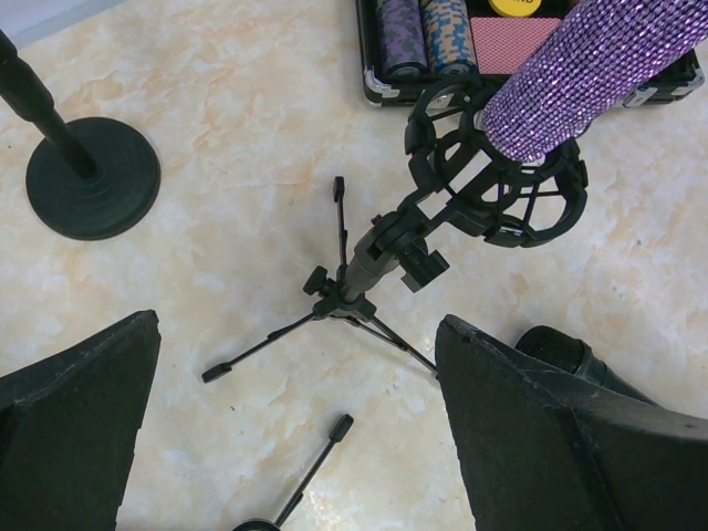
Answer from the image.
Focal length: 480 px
L/R offset from the jaws to the glittery purple microphone ... Right: 0.11 m.
L/R offset from the jaws to the round stand at [93, 207] ... Left: 0.16 m.
camera-to-glittery purple microphone distance ... 0.15 m.
